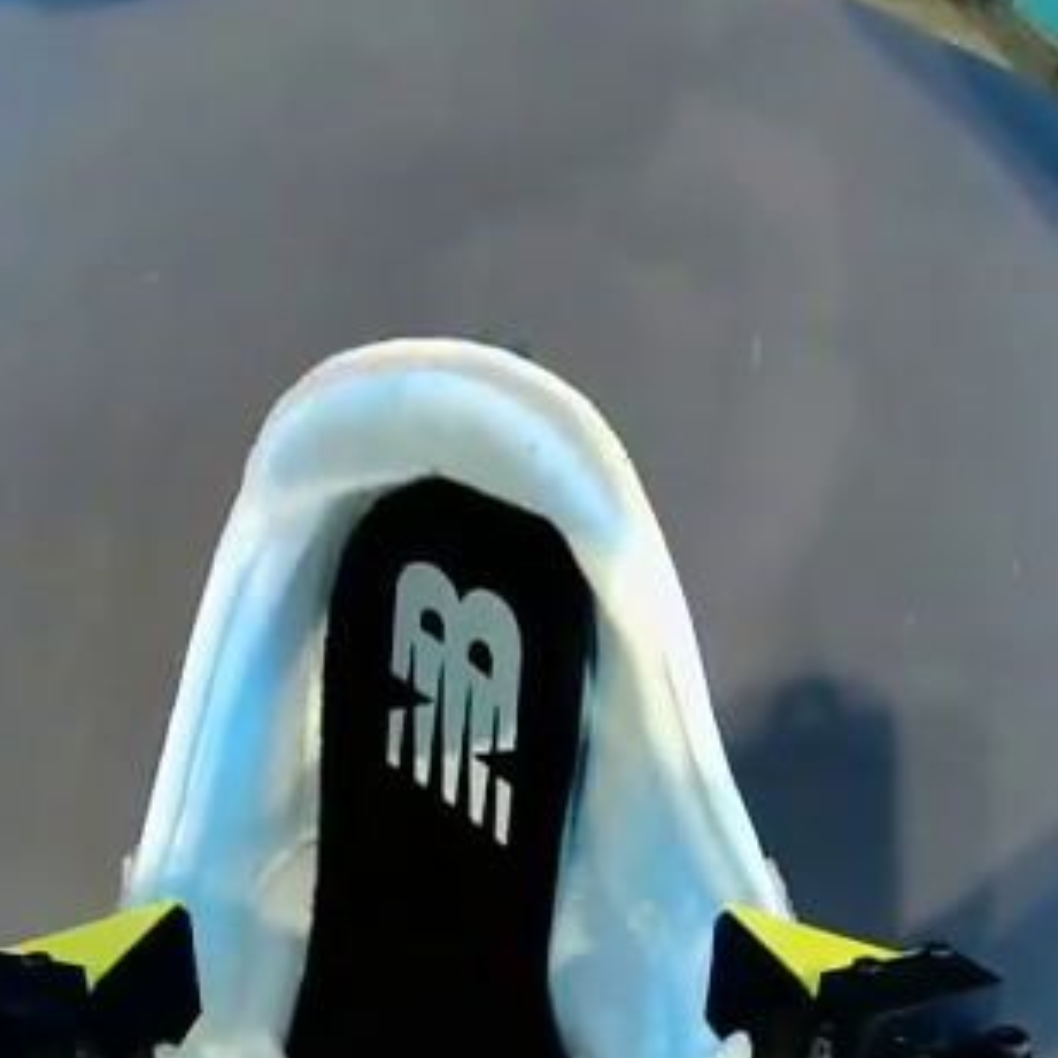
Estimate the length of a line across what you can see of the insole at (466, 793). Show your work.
Physical span: about 5.4 cm
Opposite edges: (321, 788), (569, 797)
Apparent span = sqrt((569 - 321)^2 + (797 - 788)^2) = 248 px
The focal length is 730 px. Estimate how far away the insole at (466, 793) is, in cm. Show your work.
Depth = focal length * physical span / apparent span = 730 * 5.4 / 248 = 15.9 cm
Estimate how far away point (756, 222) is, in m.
0.201
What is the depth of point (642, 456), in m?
0.199
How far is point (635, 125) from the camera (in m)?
0.204
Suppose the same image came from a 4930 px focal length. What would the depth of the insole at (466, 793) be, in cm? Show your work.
Depth = focal length * physical span / apparent span = 4930 * 5.4 / 248 = 107.3 cm
